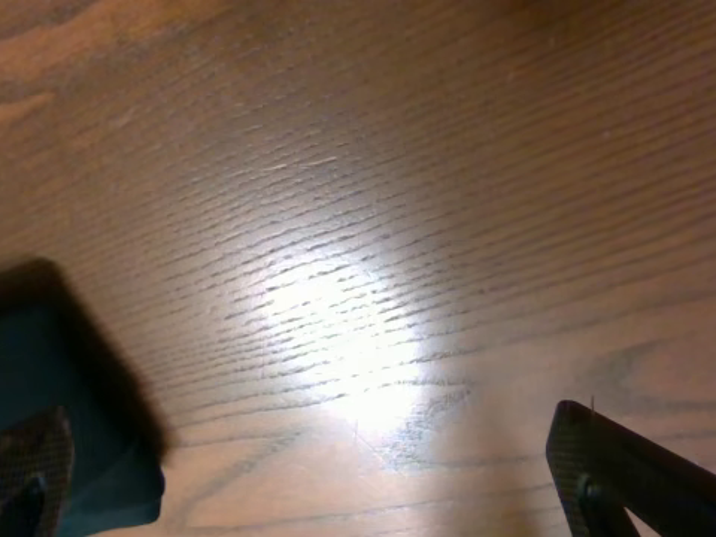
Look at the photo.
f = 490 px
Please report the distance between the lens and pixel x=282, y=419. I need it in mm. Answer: 234 millimeters
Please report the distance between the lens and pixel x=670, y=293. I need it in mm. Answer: 206 millimeters
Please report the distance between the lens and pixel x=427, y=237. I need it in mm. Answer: 195 millimeters
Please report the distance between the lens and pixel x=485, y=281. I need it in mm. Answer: 204 millimeters
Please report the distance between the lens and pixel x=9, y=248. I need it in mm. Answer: 196 millimeters
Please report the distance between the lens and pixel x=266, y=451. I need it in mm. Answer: 243 millimeters
